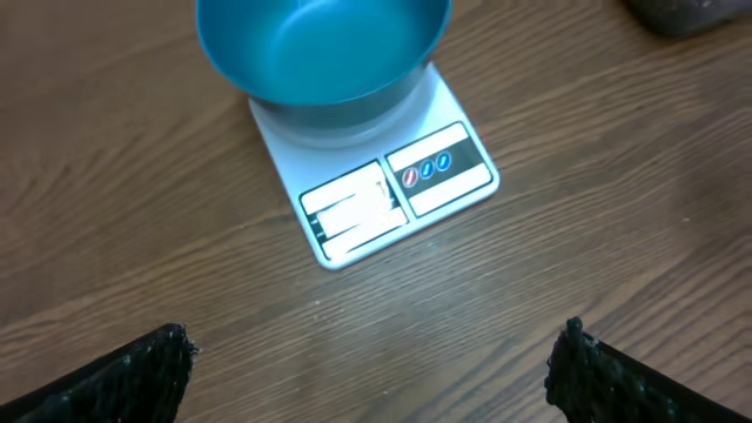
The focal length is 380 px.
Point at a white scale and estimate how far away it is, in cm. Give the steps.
Position in the image: (380, 176)
Edges: (286, 189), (461, 109)
Size in the image = sqrt((461 - 286)^2 + (189 - 109)^2) = 192 px
Physical size ≈ 15.1 cm
Distance from the camera = focal length * physical size / size in the image = 380 * 15.1 / 192 = 29.9 cm
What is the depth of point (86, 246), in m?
0.312
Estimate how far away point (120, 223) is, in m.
0.316
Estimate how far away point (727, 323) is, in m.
0.266
